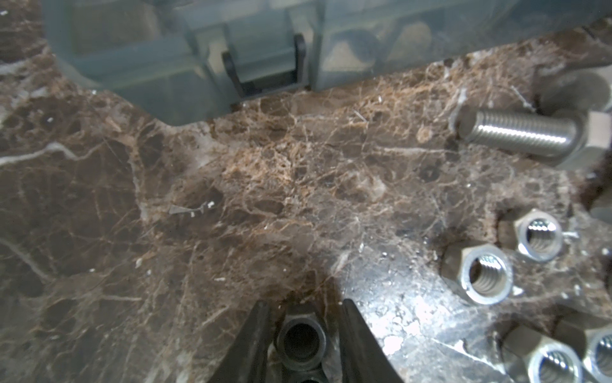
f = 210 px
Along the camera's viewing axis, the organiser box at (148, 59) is 6 centimeters out.
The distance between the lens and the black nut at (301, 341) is 9 centimeters.
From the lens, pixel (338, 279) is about 10 centimeters away.
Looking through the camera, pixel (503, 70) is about 11 centimeters away.
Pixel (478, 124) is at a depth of 10 centimeters.
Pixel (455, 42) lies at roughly 9 centimeters from the camera.
